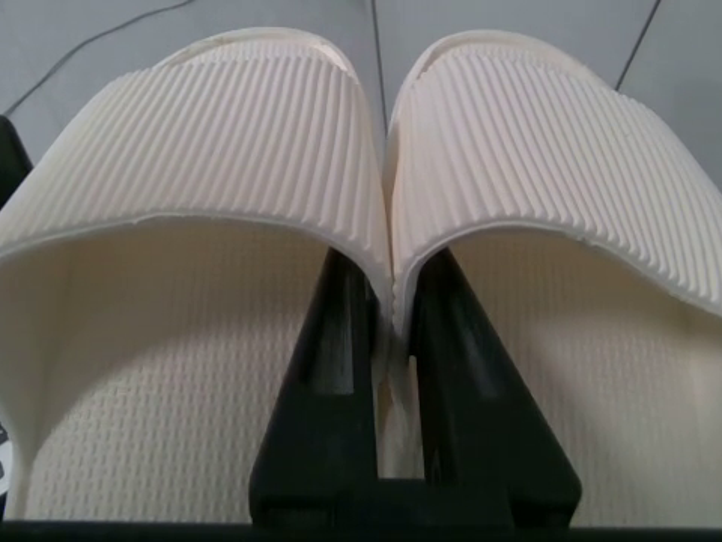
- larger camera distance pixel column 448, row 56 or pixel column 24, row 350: Pixel column 448, row 56.
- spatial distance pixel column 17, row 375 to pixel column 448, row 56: 6in.
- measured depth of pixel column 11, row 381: 5in.
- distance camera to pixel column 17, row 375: 5in.
